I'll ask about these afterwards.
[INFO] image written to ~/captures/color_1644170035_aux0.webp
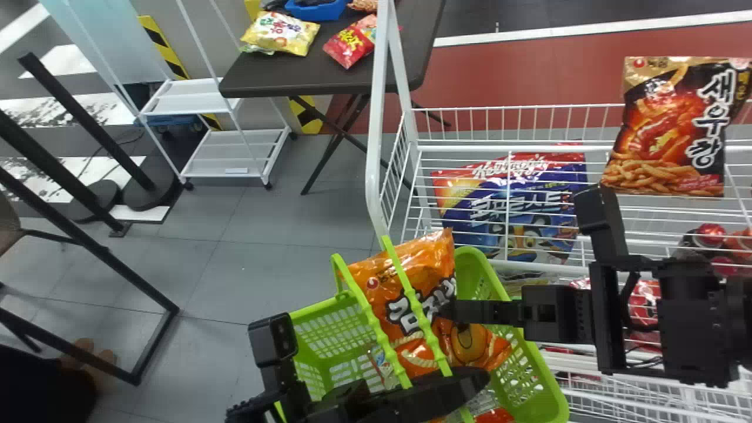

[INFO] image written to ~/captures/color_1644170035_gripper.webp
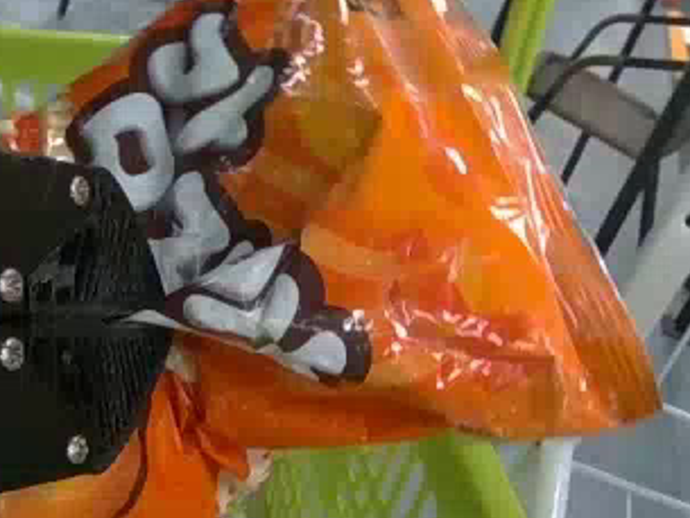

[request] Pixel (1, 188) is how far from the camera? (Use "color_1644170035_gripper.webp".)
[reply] roughly 133mm
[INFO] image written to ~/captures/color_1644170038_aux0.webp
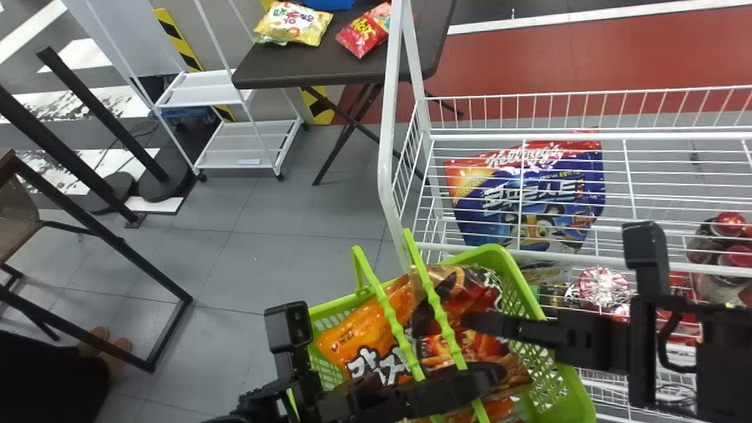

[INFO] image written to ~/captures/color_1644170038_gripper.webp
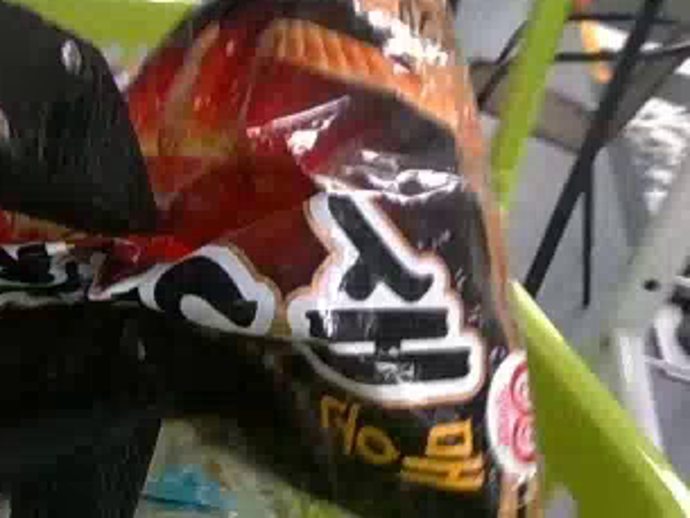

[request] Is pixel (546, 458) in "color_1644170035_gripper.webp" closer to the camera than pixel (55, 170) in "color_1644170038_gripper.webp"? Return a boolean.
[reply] false
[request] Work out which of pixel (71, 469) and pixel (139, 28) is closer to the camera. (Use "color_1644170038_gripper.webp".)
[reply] pixel (71, 469)
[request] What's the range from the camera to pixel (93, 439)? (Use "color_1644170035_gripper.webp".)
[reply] roughly 152mm
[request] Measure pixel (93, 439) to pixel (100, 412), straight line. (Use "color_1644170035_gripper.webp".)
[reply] roughly 5mm
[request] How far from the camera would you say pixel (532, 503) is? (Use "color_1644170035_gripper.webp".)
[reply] roughly 287mm
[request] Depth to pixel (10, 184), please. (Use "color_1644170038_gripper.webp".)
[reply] roughly 140mm
